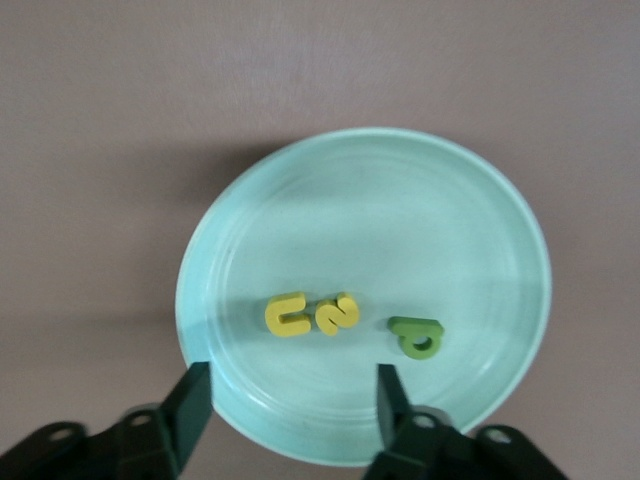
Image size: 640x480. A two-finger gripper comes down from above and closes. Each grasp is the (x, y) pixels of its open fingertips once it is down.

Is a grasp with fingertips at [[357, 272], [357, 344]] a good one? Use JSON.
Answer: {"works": false, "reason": "slips"}

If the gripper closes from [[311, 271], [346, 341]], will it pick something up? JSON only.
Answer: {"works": true}

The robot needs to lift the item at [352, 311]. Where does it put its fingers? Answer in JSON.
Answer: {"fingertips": [[240, 313], [381, 305]]}

